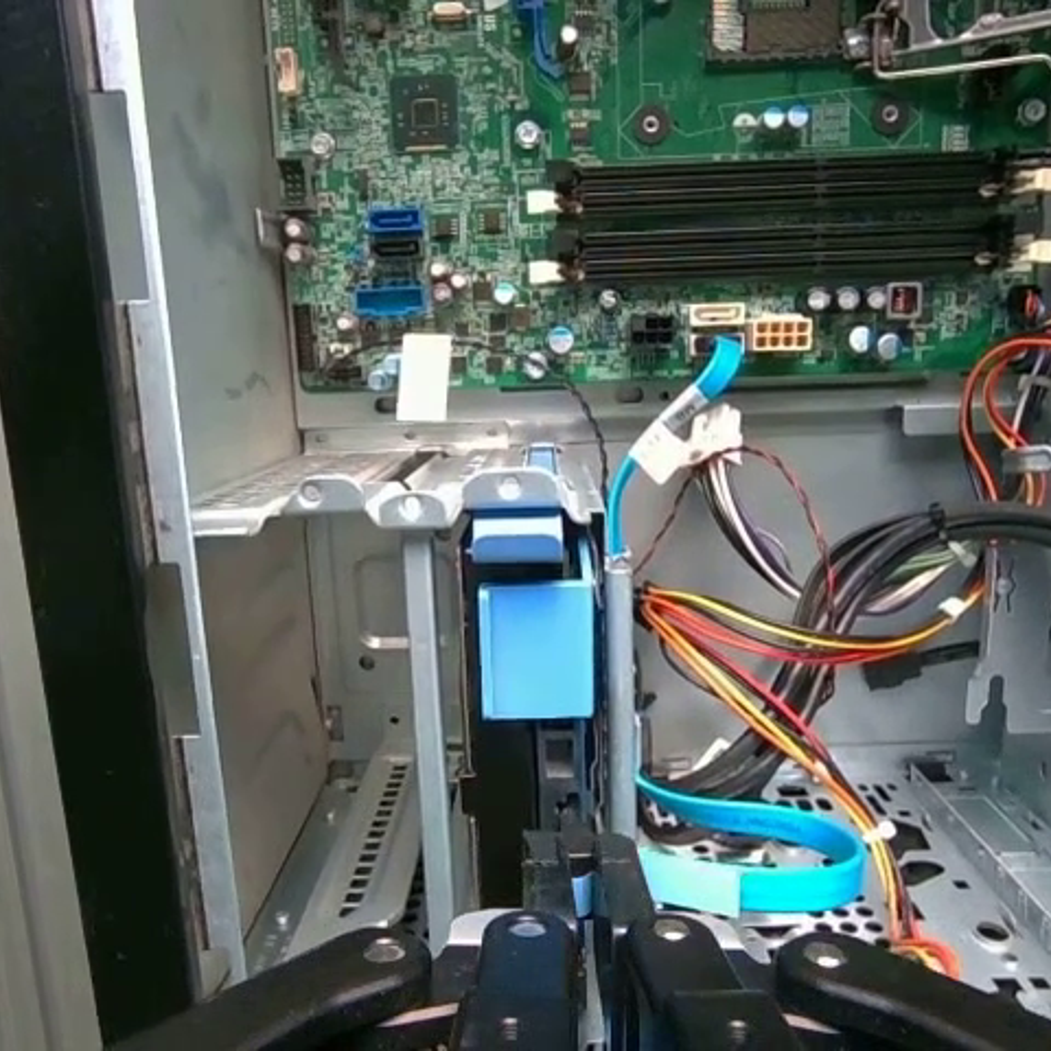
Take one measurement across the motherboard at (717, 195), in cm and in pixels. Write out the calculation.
Actual size ≈ 23.8 cm
Edge pixels: (283, 195), (1041, 195)
Size in the image = 1041 - 283 = 758 px
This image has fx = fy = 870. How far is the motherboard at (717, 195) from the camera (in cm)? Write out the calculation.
Distance from the camera = focal length × actual size / size in the image = 870 × 23.8 / 758 = 27.3 cm
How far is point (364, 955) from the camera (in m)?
0.10
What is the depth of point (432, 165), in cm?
27.7
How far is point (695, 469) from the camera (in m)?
0.29
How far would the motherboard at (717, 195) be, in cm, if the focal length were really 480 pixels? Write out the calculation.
Distance from the camera = focal length × actual size / size in the image = 480 × 23.8 / 758 = 15.1 cm
